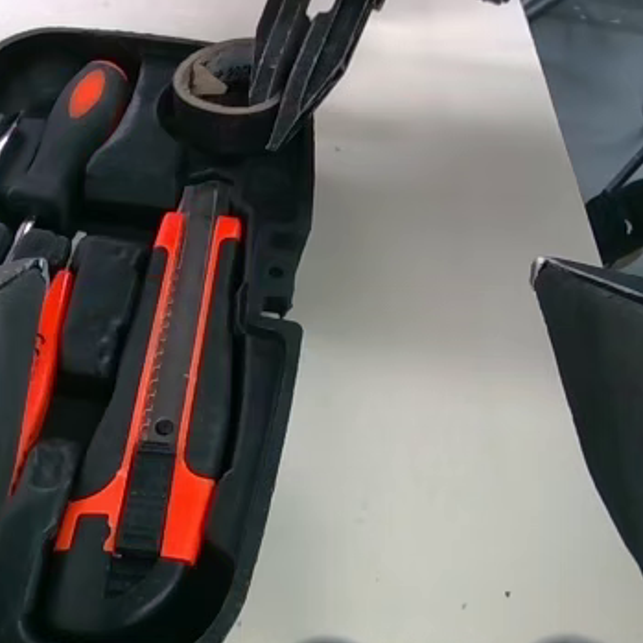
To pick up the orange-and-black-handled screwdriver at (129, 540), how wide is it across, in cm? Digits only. 3.4
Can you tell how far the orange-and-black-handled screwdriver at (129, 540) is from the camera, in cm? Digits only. 18.3
